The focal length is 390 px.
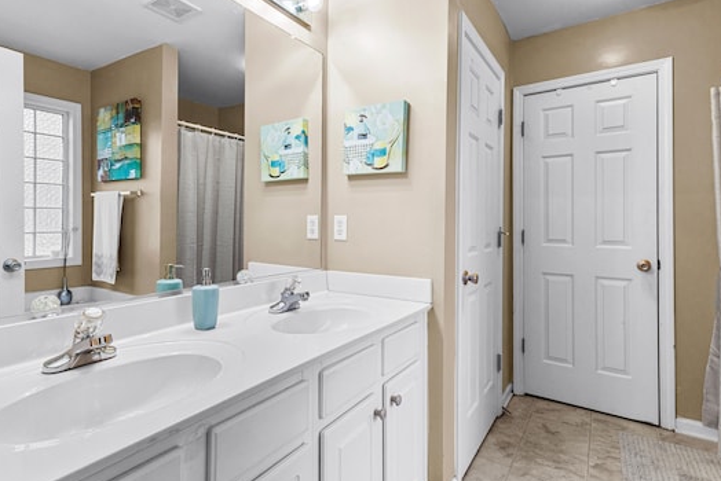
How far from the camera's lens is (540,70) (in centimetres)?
265

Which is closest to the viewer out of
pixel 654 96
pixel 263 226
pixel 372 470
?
pixel 372 470

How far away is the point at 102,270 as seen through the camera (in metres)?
1.11

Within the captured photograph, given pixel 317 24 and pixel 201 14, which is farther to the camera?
pixel 317 24

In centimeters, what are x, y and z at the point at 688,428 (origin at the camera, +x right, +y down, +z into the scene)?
(181, 103, 232)

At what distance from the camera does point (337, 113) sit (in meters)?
1.88

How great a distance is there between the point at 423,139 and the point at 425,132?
0.03 m

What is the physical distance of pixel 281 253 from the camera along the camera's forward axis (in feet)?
5.87

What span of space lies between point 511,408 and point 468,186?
159cm

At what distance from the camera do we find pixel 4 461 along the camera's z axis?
55 cm

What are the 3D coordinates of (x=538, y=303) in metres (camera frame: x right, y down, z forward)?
(1.19, 0.41, 2.74)

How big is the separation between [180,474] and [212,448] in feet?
0.21

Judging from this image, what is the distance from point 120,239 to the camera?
1.16 metres

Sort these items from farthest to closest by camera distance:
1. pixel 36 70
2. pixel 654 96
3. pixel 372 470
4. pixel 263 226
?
1. pixel 654 96
2. pixel 263 226
3. pixel 372 470
4. pixel 36 70

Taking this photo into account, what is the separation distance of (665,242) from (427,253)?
160cm

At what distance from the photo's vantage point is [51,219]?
1.00m

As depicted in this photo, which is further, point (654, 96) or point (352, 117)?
point (654, 96)

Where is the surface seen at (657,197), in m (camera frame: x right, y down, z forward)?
(1.71, -0.26, 2.35)

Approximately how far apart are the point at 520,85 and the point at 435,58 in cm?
140

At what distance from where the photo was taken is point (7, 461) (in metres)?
0.55

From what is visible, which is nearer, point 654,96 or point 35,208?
point 35,208

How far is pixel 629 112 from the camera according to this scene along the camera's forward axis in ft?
7.87

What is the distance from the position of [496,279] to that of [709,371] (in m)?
1.13
